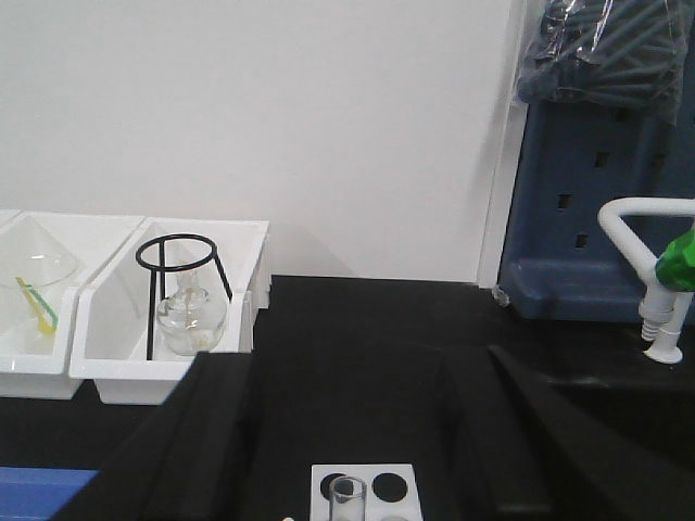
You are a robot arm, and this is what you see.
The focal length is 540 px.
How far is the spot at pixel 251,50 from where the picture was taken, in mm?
654
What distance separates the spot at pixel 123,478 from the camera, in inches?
2.9
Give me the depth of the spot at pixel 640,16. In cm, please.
54.7
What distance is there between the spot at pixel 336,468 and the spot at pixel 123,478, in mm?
323
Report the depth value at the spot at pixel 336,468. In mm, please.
371
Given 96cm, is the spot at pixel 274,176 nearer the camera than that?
Yep
